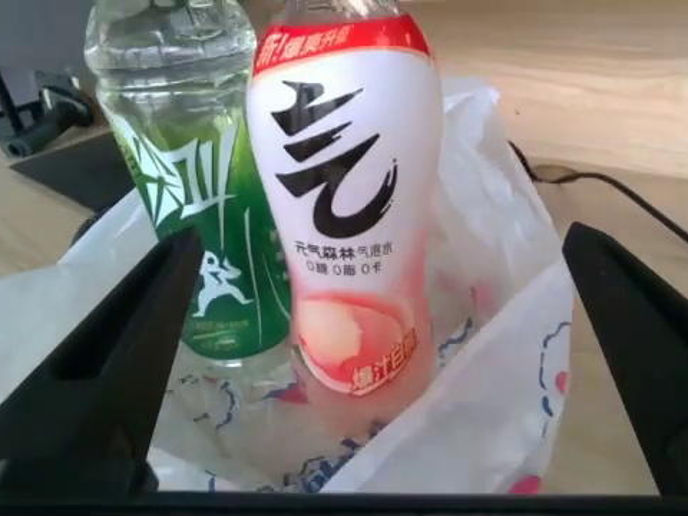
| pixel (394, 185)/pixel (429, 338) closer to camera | pixel (394, 185) |
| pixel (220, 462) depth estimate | 7.8 inches |
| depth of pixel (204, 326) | 8.9 inches |
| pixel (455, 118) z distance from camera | 10.7 inches |
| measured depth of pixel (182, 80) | 6.4 inches |
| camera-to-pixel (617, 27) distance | 15.0 inches |
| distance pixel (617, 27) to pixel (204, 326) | 15.8 inches |
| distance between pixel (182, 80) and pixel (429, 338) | 5.4 inches |
